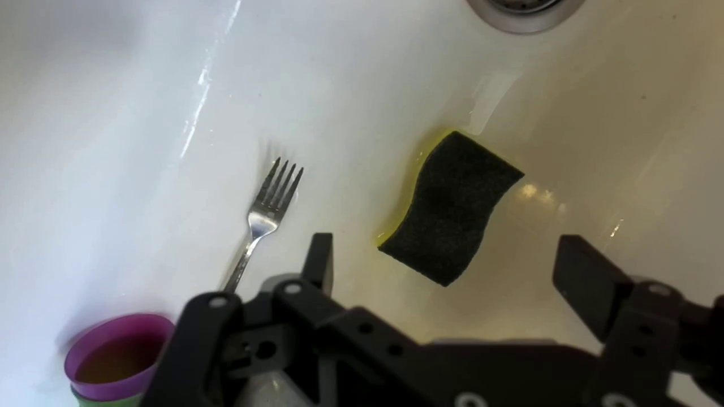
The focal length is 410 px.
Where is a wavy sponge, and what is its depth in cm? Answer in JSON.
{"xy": [452, 209], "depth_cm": 33.6}
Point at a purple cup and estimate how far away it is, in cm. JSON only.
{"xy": [121, 362], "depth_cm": 34.0}
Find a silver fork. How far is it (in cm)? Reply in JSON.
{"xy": [263, 220], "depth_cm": 34.3}
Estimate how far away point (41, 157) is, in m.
0.316
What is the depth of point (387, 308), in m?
0.380
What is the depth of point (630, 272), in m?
0.375
